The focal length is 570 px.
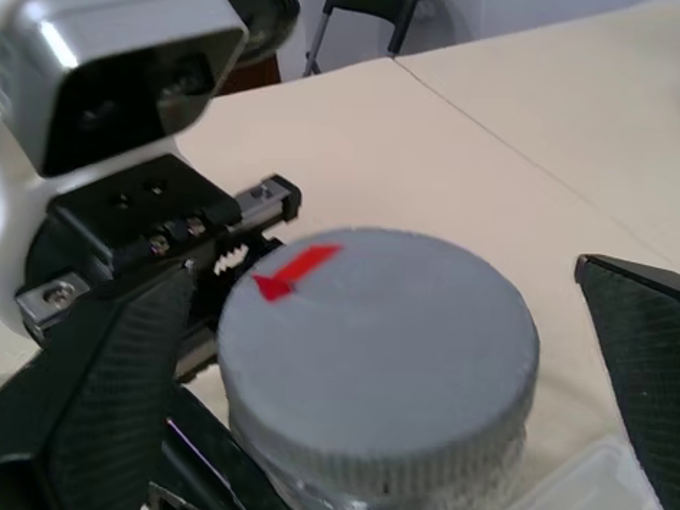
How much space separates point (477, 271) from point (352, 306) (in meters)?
0.02

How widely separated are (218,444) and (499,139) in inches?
15.80

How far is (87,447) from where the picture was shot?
6.2 cm

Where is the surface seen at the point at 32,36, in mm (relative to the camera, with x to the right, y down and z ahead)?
(-49, -35, 89)

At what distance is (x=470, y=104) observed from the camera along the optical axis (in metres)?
0.50

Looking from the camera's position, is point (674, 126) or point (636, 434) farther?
point (674, 126)

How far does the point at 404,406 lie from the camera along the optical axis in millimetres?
74

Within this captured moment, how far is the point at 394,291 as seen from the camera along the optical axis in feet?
0.29

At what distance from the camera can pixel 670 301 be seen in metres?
0.07

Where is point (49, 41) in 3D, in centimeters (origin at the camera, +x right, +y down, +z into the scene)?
(-4.6, -3.4, 8.9)

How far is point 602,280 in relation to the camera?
9.2 cm

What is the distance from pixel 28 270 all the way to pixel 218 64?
70 millimetres

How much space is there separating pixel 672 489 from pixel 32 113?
0.388 ft

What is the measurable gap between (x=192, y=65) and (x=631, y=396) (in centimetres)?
9.7

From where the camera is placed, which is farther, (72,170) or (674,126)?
(674,126)

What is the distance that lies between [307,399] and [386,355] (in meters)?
0.01

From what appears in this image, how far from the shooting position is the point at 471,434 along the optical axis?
0.239 feet

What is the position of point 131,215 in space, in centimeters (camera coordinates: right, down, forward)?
(-4.7, -0.9, 12.8)

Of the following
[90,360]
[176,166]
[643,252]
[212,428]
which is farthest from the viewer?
[643,252]

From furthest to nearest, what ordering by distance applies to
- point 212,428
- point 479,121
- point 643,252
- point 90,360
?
1. point 479,121
2. point 643,252
3. point 212,428
4. point 90,360

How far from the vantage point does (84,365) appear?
0.06 meters

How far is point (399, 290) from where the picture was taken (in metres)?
0.09

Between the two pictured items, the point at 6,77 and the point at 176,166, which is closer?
the point at 6,77
